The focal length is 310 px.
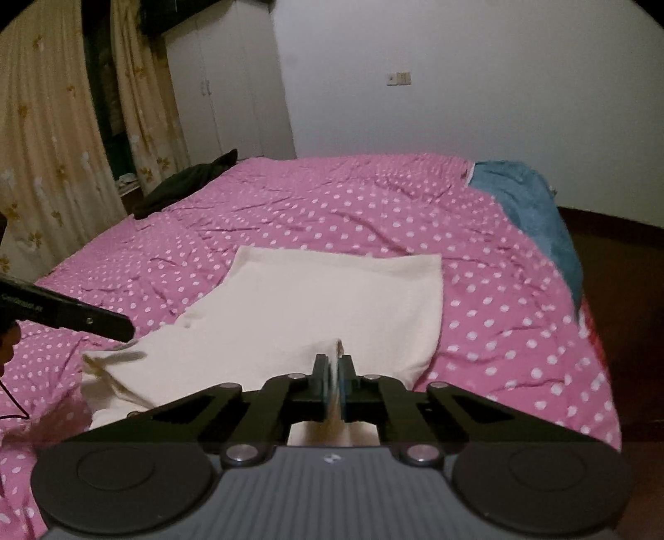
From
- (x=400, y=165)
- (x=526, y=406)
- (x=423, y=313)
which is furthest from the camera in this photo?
(x=400, y=165)

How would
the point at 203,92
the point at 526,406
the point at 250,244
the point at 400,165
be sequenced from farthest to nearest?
the point at 203,92 → the point at 400,165 → the point at 250,244 → the point at 526,406

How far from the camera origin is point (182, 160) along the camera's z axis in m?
2.164

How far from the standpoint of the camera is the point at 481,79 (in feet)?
4.885

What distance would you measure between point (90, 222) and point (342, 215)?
6.676ft

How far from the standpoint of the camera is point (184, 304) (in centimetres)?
40.2

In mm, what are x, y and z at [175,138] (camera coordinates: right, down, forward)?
(-1263, -1193, 2050)

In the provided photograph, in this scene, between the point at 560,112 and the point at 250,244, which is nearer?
the point at 250,244

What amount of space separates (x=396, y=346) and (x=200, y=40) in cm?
241.8

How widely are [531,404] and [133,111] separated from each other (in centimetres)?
257.8

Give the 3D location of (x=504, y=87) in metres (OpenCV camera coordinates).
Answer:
(1.121, -1.290, 1.455)

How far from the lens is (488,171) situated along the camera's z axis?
2.950 feet

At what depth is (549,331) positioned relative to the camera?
0.245 m

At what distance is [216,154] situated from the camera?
207.4 centimetres

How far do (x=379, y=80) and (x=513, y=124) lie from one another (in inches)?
37.84

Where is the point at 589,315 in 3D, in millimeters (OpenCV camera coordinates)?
(471, 52, 415)

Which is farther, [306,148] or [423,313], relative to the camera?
[306,148]

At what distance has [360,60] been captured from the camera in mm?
1710

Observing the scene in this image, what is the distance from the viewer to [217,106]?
6.025 feet

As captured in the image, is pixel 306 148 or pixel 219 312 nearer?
pixel 219 312

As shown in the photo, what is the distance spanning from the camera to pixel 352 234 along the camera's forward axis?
42.2cm

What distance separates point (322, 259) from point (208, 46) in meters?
2.186

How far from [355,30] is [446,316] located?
2196mm
